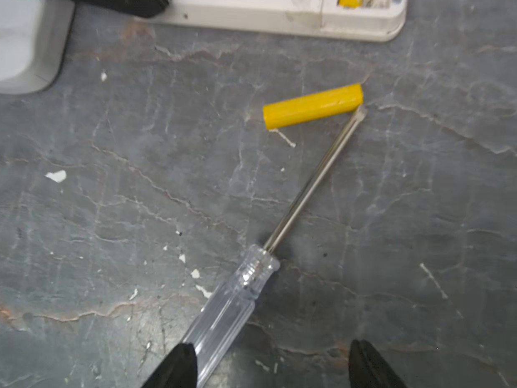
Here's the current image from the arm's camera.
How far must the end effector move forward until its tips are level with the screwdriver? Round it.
2 centimeters.
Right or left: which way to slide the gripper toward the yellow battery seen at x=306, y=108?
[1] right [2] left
1
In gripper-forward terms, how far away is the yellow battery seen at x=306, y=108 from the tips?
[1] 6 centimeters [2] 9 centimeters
1
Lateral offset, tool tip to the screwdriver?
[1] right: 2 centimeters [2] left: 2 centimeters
2
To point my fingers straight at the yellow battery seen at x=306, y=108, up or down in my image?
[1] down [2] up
2
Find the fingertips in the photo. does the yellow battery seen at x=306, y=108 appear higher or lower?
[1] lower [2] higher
2
